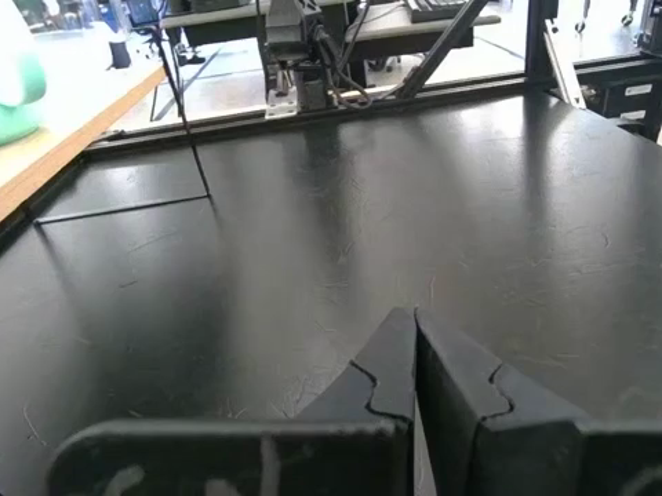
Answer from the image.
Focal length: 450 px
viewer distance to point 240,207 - 50.3 centimetres
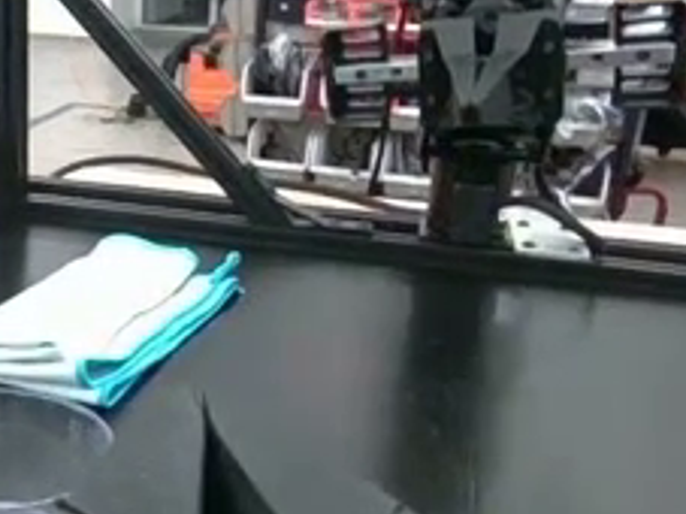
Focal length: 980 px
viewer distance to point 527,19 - 53.6 centimetres
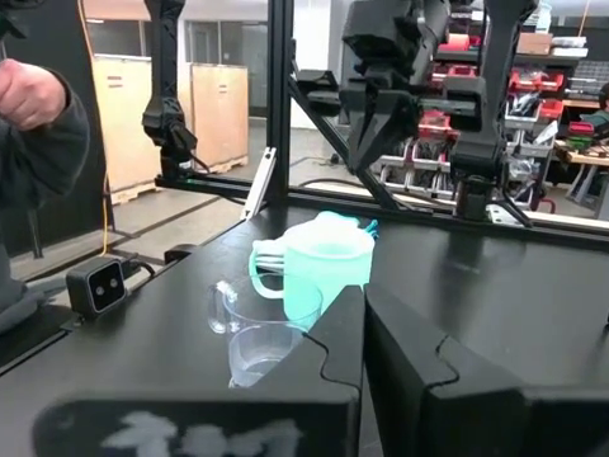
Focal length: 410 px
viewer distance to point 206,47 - 440.4 centimetres
